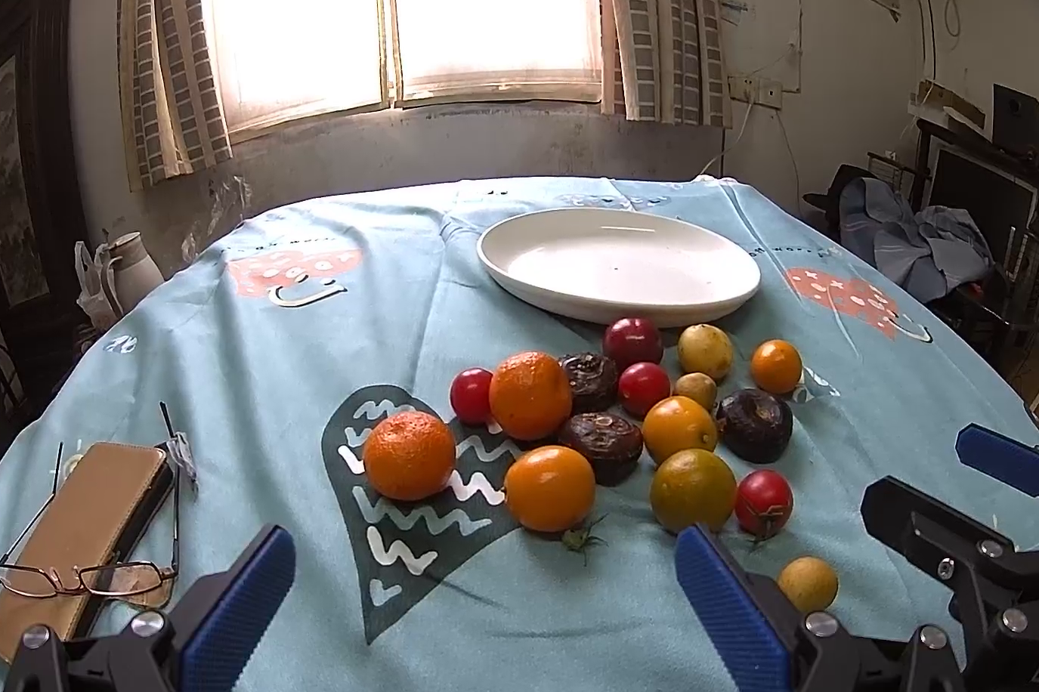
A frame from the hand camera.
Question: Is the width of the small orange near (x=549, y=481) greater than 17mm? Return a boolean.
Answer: true

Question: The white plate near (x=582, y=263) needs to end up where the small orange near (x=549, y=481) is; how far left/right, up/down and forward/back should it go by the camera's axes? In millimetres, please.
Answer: left: 68mm; down: 161mm; back: 239mm

